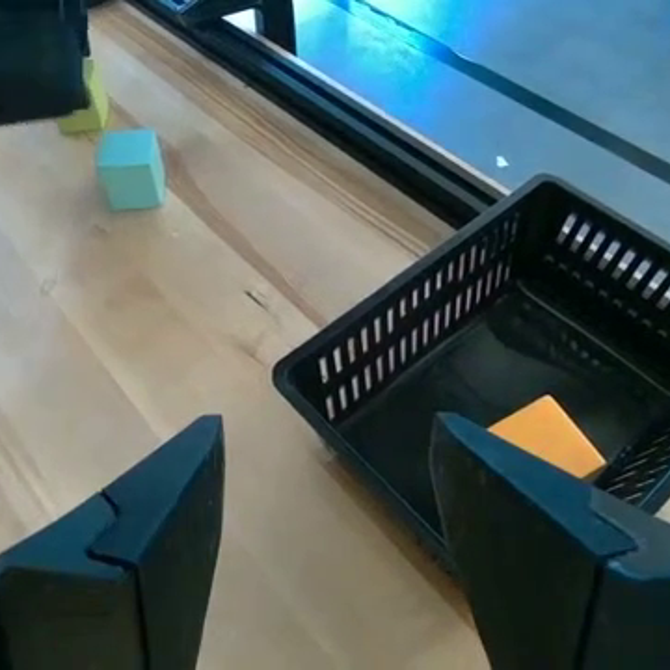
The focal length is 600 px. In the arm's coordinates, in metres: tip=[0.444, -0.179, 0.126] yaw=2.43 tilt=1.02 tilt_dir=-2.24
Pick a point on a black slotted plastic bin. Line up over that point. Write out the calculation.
Black slotted plastic bin: pixel (430, 382)
Where the gripper would land: (335, 618)
Offset right in the picture ≈ 0.047 m
Offset up in the picture ≈ 0.095 m
Picture right, in the arm's axes = (cos(yaw), sin(yaw)) = (cos(2.43), sin(2.43)) = (-0.757, 0.653)
Picture up, in the arm's axes = (-sin(yaw), cos(yaw)) = (-0.653, -0.757)
Move = offset right × picture right + offset up × picture up = 0.047 × (-0.757, 0.653) + 0.095 × (-0.653, -0.757) = (-0.098, -0.041) m
Goal = tip + move = (0.444, -0.179) + (-0.098, -0.041) = (0.346, -0.220) m
Distance to move = √((-0.098)² + (-0.041)²) = 0.106 m
Already lined up (within 0.02 m)? 0.106 ≥ 0.02, so no
